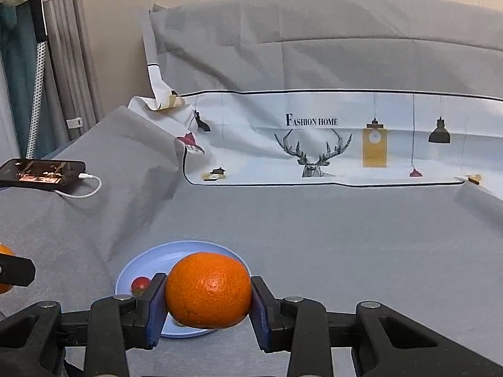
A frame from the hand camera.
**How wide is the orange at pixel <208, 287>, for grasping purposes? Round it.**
3 centimetres

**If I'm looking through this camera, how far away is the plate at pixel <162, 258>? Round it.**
56 centimetres

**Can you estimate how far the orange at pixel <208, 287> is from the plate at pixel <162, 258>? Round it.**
46 centimetres

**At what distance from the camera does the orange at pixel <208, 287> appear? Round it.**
12 centimetres

